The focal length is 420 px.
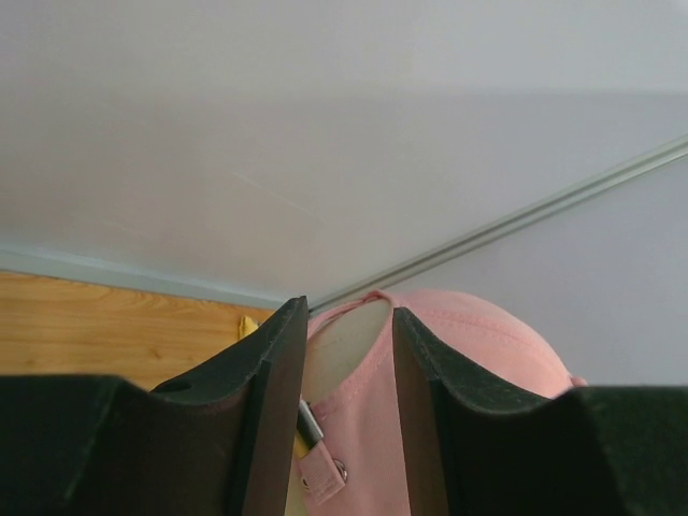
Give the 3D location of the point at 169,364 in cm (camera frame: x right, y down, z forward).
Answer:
(-24.4, 13.9, 56.1)

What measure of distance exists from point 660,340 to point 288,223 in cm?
62.2

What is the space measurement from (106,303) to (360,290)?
522mm

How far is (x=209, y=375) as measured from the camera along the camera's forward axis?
0.081 m

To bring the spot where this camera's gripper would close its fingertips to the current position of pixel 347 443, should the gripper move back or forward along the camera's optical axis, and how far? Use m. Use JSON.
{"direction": "forward", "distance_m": 0.038}

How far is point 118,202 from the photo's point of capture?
0.434 meters

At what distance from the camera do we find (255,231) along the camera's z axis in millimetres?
580

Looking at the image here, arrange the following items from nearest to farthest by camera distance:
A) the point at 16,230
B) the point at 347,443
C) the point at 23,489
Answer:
the point at 23,489, the point at 347,443, the point at 16,230

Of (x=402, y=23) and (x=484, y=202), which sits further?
(x=484, y=202)

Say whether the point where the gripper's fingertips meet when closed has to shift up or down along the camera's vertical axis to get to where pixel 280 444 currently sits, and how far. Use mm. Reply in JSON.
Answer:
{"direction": "down", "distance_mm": 25}

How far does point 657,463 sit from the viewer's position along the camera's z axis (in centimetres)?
3.1

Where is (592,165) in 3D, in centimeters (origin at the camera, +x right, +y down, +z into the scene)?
(41.0, -16.4, 70.4)

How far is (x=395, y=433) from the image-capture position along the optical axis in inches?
7.33

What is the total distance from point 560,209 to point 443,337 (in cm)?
68.2

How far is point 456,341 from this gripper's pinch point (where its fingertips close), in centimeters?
7.8

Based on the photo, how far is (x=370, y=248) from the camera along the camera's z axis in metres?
0.763

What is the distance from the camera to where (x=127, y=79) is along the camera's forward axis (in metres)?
0.308

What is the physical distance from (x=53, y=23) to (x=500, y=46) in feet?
1.180

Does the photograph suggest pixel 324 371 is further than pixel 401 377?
Yes

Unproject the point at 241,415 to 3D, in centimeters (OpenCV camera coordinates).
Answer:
(-1.7, 2.4, 6.5)

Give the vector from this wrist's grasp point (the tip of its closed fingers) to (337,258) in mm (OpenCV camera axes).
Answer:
(-24, -24, 612)

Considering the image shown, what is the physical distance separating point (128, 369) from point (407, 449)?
19.59 inches

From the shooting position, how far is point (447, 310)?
21.8 centimetres

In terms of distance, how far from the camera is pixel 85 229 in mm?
461

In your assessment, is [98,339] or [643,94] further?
[643,94]

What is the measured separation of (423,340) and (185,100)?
31.9cm

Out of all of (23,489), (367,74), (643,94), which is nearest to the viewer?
(23,489)
